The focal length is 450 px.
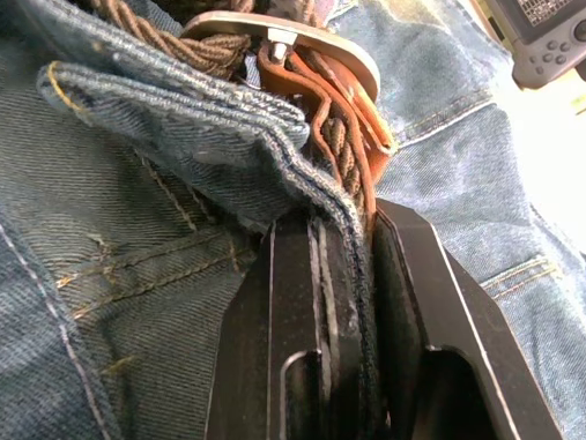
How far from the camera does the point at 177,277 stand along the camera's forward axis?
101mm

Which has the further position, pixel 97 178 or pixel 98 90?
pixel 97 178

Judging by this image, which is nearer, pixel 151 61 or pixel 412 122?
pixel 151 61

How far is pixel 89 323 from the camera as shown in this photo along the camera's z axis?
8.6cm

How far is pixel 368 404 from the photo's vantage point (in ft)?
0.211

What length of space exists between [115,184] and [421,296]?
75 millimetres

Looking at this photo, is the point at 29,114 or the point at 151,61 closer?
the point at 151,61

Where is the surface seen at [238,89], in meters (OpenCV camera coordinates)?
(-0.008, -0.020, 0.072)

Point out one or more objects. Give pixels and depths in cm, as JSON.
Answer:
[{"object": "denim waistband", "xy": [165, 107], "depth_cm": 6.8}, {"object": "buckle", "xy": [303, 35], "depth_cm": 8.1}]

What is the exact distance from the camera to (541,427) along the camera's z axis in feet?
0.171

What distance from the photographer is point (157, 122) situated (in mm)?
71

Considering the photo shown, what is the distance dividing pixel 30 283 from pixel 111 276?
0.048ft

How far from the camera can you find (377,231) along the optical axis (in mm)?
76

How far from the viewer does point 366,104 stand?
0.283 feet

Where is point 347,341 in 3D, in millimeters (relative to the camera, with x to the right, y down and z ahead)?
(8, 17, 65)

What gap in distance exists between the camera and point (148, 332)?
9.1cm
